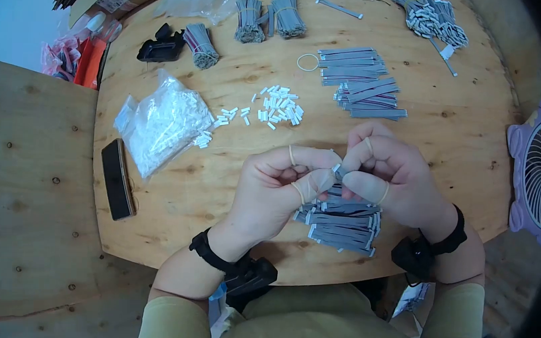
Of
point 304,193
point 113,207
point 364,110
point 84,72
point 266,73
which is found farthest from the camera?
point 84,72

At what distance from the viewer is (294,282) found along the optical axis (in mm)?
277

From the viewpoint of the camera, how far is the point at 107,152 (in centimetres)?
34.0

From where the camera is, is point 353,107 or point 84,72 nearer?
point 353,107

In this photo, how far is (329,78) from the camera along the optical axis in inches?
10.50

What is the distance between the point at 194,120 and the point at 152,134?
7.5cm

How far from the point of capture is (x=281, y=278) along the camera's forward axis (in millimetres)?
281

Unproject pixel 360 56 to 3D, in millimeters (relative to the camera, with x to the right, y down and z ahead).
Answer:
(140, -167, 254)

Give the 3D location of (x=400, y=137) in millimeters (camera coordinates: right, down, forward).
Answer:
(183, -42, 243)

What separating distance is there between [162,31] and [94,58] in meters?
0.323

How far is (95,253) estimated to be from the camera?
345 millimetres

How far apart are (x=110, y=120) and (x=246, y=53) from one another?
34.1 centimetres

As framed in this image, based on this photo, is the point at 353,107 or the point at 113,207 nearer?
the point at 353,107

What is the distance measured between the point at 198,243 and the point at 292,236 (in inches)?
5.26

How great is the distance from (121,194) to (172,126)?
18.6cm

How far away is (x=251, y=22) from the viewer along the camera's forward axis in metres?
0.256

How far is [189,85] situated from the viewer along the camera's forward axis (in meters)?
0.316

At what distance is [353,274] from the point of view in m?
0.260

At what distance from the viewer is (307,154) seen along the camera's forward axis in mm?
169

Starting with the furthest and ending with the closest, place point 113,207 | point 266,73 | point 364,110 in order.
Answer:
1. point 113,207
2. point 266,73
3. point 364,110

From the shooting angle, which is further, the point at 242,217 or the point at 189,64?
the point at 189,64

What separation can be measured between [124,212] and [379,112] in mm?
467

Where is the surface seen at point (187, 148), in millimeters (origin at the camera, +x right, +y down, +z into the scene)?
(-132, -32, 306)
